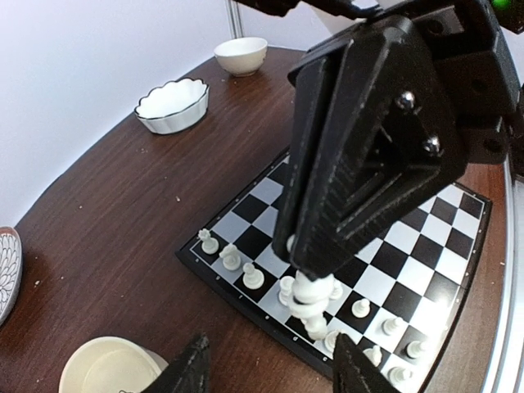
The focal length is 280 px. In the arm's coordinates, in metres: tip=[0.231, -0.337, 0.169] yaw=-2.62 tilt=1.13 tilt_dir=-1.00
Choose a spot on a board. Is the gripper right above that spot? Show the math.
Board: at (413, 273)
Spot straight below the gripper: (289, 377)
Gap right in the picture ≈ 0.125 m
Gap up in the picture ≈ 0.085 m
Picture right, in the arm's axes = (cos(yaw), sin(yaw)) = (cos(-2.62), sin(-2.62)) = (-0.867, -0.498)
Picture up, in the arm's axes = (-sin(yaw), cos(yaw)) = (0.498, -0.867)
Move = gap right · picture right + gap up · picture up = 0.125 · (-0.867, -0.498) + 0.085 · (0.498, -0.867) = (-0.066, -0.136) m
New position = tip + move = (0.231, -0.337) + (-0.066, -0.136) = (0.165, -0.473) m
Distance to move = √((-0.066)² + (-0.136)²) = 0.151 m
Lined up (within 0.02 m)? 0.151 ≥ 0.02, so no
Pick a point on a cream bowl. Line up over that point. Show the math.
Cream bowl: at (108, 363)
Spot straight below the gripper: (289, 377)
Gap right in the picture ≈ -0.180 m
Gap up in the picture ≈ -0.007 m (measured parallel to the ground, though from here the point appears above the landing spot)
Picture right, in the arm's axes = (cos(yaw), sin(yaw)) = (cos(-2.62), sin(-2.62)) = (-0.867, -0.498)
Picture up, in the arm's axes = (-sin(yaw), cos(yaw)) = (0.498, -0.867)
Move = gap right · picture right + gap up · picture up = -0.180 · (-0.867, -0.498) + (-0.007) · (0.498, -0.867) = (0.153, 0.096) m
New position = tip + move = (0.231, -0.337) + (0.153, 0.096) = (0.384, -0.241) m
Distance to move = √(0.153² + 0.096²) = 0.181 m
Lined up already (within 0.02 m)? 0.181 ≥ 0.02, so no
